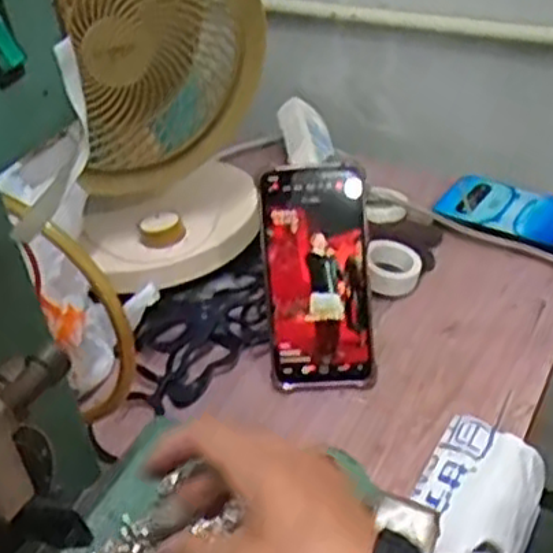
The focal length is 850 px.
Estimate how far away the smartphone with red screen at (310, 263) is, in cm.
63.1
